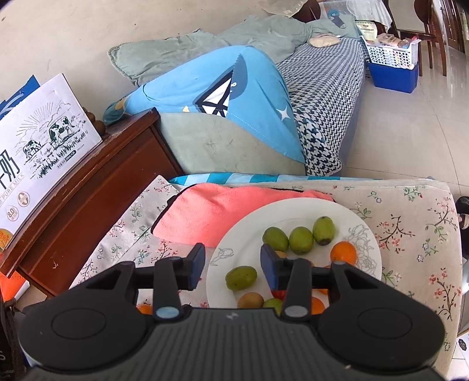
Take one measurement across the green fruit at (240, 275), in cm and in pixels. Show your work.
Real size ≈ 2.7 cm
Edges: (238, 266), (244, 289)
Size in the image = √((244 - 238)² + (289 - 266)²) = 24 px
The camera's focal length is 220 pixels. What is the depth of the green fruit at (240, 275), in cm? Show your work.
Distance = focal length × real size / size in the image = 220 × 2.7 / 24 = 24.8 cm
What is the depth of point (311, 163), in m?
0.445
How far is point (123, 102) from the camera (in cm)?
52.8
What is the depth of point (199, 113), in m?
0.398
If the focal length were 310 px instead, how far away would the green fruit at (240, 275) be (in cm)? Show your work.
Distance = focal length × real size / size in the image = 310 × 2.7 / 24 = 34.9 cm
